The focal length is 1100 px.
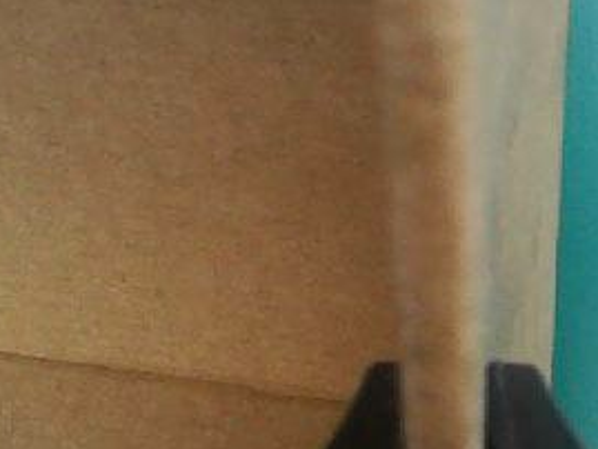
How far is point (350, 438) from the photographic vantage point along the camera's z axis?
101 millimetres

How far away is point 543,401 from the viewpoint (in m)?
0.107

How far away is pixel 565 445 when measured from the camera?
0.098 metres

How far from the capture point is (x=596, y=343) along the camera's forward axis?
25.3 centimetres

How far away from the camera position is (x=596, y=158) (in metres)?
0.252
